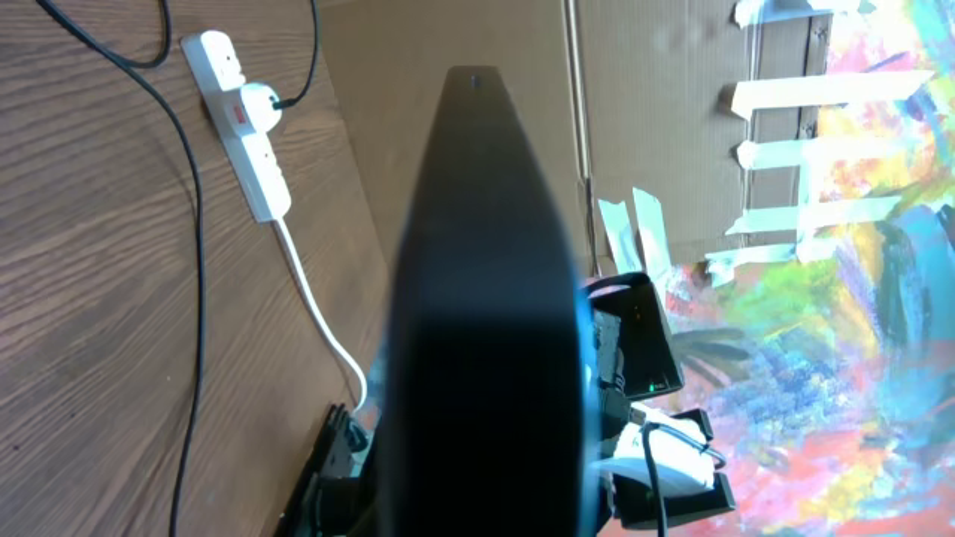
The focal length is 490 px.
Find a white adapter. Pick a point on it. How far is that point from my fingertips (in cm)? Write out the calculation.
Where the fingertips would meet: pixel (473, 441), depth ≈ 9.5 cm
White adapter: pixel (240, 102), depth ≈ 49.3 cm
Ahead = object depth − fingertip depth = 49.3 − 9.5 = 39.8 cm
Right of the fingertips ≈ -24.2 cm
Down from the fingertips ≈ -20.5 cm
Distance = √(ahead² + right² + down²) = √(39.8² + (-24.2)² + (-20.5)²) = 50.9 cm
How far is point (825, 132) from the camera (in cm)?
93.4
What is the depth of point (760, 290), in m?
1.075
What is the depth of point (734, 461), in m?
1.275
